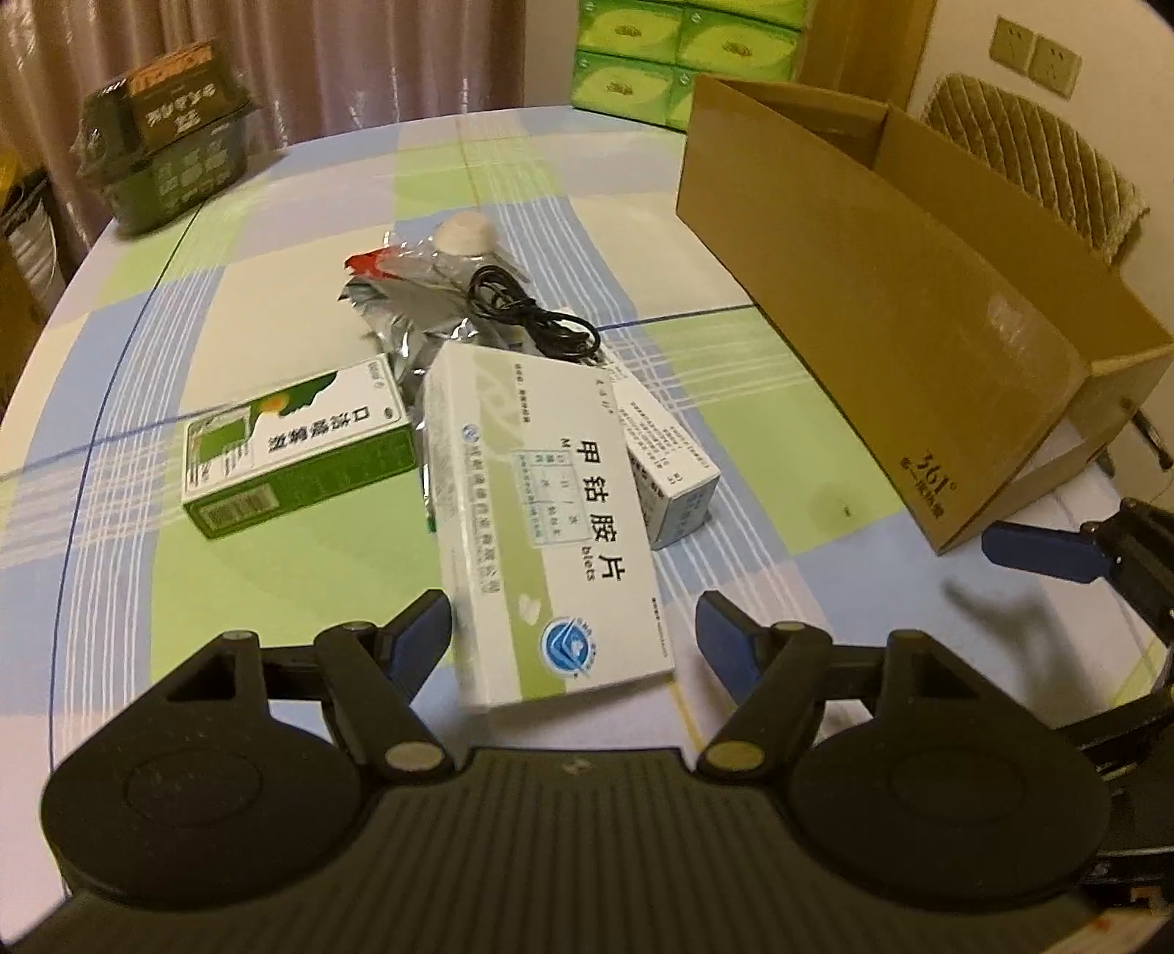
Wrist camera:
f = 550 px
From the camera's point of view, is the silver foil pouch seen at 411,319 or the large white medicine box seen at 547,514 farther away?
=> The silver foil pouch.
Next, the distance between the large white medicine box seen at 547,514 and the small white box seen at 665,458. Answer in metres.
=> 0.061 metres.
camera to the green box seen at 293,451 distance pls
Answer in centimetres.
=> 21.7 centimetres.
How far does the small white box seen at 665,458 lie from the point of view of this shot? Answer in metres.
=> 0.219 metres.
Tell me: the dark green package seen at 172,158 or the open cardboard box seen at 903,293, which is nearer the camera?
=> The open cardboard box.
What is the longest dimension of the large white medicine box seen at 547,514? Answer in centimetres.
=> 11.8 centimetres.
